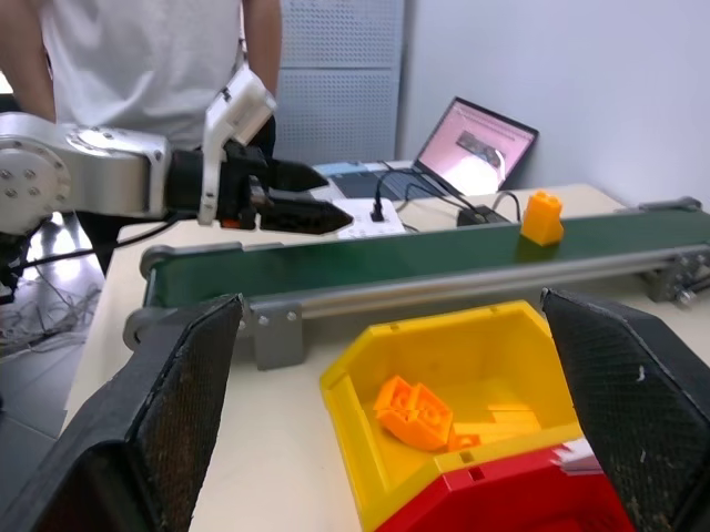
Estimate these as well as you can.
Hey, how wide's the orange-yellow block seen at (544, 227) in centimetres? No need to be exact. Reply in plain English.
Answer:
The span of the orange-yellow block seen at (544, 227) from edge to edge is 4 cm.
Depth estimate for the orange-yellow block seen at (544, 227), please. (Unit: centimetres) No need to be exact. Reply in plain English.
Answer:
Looking through the camera, the orange-yellow block seen at (544, 227) is about 45 cm away.
